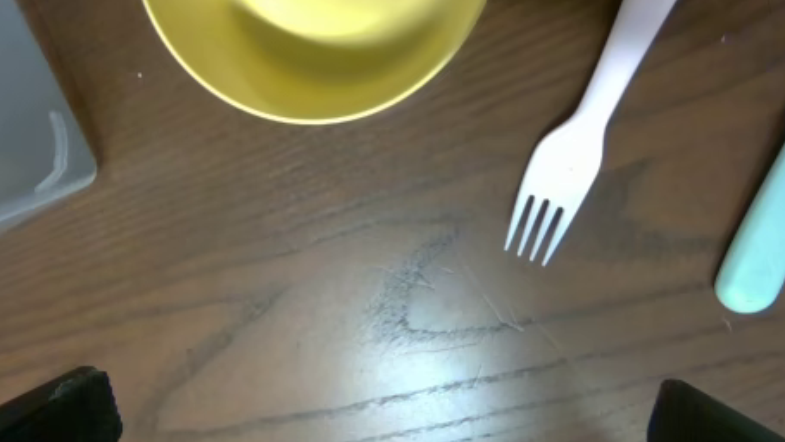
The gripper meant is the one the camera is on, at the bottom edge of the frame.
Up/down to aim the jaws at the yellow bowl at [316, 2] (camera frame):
up
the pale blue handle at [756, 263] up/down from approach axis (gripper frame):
down by 3.4 cm
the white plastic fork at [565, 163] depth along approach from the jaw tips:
13.4 cm
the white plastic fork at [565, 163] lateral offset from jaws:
right by 7.3 cm
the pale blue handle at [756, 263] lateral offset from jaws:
right by 14.5 cm
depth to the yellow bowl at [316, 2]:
21.9 cm
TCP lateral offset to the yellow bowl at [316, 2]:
left by 2.4 cm
